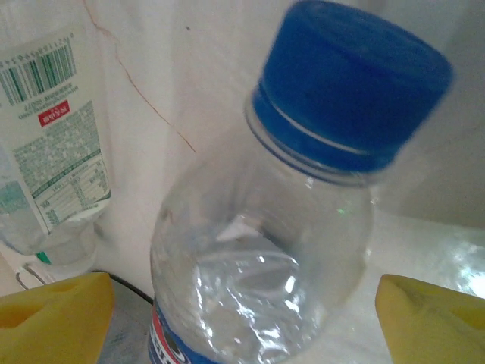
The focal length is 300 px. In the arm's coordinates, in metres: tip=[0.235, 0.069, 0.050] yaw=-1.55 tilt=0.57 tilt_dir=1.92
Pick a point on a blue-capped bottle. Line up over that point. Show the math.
Blue-capped bottle: pixel (293, 195)
Where the gripper would land: (285, 230)
Gap right in the image ≈ -0.001 m
Gap up in the image ≈ 0.014 m
Image right, in the arm's axes = (cos(yaw), sin(yaw)) = (cos(-1.55), sin(-1.55)) = (0.021, -1.000)
Image up, in the arm's axes = (-sin(yaw), cos(yaw)) = (1.000, 0.021)
Move = gap right × image right + gap up × image up = -0.001 × (0.021, -1.000) + 0.014 × (1.000, 0.021) = (0.014, 0.001) m
Goal = tip + move = (0.235, 0.069) + (0.014, 0.001) = (0.249, 0.070) m
Length of the move = √(0.014² + 0.001²) = 0.014 m
Lined up before the move (within 0.02 m)? 0.014 < 0.02, so yes
